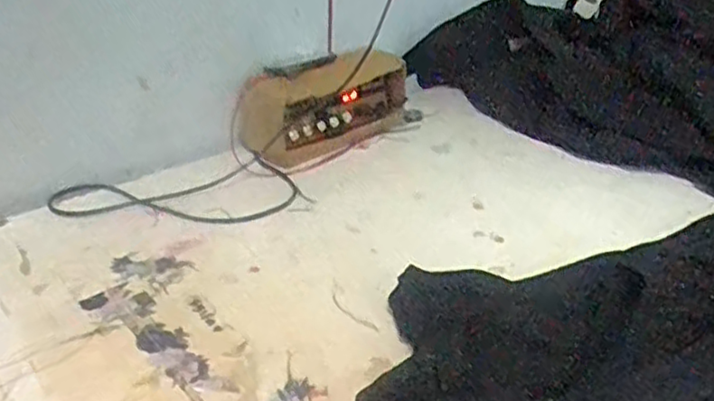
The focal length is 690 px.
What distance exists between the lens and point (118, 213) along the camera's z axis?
63.3 centimetres

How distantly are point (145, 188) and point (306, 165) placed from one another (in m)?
0.161

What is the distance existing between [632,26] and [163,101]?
554 mm

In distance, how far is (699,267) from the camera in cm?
48.7

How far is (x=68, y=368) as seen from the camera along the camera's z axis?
467mm

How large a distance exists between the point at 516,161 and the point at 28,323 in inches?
19.50

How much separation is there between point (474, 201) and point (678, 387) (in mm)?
276

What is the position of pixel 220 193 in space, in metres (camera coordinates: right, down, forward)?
(-0.132, -0.007, 0.663)

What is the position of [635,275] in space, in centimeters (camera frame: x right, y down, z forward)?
(19.8, 5.3, 48.7)

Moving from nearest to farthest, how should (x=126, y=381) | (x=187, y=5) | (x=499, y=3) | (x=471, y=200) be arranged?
(x=126, y=381) < (x=187, y=5) < (x=471, y=200) < (x=499, y=3)

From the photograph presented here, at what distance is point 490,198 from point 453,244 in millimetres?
94

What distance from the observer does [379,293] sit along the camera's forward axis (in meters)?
0.527

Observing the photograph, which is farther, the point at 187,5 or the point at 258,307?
the point at 187,5

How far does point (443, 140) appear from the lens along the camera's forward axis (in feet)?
2.515

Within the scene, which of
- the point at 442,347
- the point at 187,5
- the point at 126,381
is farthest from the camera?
the point at 187,5

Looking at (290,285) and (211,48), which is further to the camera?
(211,48)

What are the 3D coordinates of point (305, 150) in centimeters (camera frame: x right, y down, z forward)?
(-5.4, -5.3, 72.4)

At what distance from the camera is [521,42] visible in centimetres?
87.1

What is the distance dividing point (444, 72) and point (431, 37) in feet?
0.161

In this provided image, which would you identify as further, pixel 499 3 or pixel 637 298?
pixel 499 3

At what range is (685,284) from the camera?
18.58 inches

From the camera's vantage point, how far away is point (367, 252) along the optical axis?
0.576m

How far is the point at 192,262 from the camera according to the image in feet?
1.873
